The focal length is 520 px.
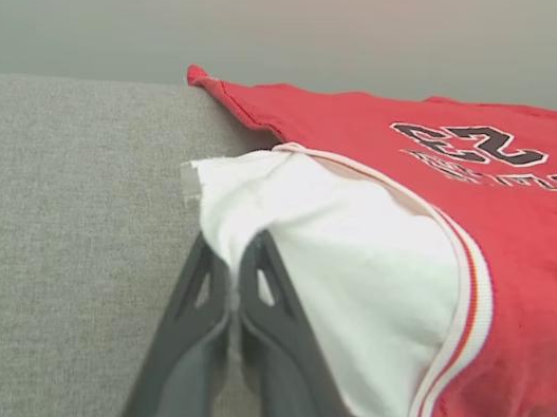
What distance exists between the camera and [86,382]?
0.206 metres

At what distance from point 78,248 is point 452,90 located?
1.937 ft

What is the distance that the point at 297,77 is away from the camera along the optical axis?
2.143 feet

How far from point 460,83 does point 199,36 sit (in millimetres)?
348

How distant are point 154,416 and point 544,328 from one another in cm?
17.9

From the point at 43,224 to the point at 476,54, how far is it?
59.3 cm

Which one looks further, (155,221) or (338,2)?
(338,2)

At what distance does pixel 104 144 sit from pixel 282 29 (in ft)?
1.163

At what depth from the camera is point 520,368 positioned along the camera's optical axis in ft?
0.644

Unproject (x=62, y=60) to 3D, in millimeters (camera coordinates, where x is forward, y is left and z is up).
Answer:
(585, 255, 178)

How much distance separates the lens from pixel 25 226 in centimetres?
25.2

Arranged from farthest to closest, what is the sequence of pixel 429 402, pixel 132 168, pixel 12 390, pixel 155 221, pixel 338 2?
1. pixel 338 2
2. pixel 132 168
3. pixel 155 221
4. pixel 12 390
5. pixel 429 402

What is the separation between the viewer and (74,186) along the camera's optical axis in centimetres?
28.1

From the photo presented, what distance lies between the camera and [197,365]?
7.1 cm

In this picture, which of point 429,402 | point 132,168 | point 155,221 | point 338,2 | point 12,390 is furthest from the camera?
point 338,2

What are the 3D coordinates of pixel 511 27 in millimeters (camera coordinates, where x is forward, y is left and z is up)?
(657, -280, 220)

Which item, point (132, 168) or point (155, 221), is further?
point (132, 168)

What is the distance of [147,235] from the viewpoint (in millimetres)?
267

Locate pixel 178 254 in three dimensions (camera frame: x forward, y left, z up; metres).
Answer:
(0.262, 0.052, -0.024)

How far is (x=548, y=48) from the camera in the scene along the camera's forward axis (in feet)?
2.257

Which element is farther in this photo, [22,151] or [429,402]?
[22,151]

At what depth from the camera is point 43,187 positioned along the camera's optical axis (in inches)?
10.79

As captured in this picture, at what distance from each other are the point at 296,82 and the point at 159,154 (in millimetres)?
376
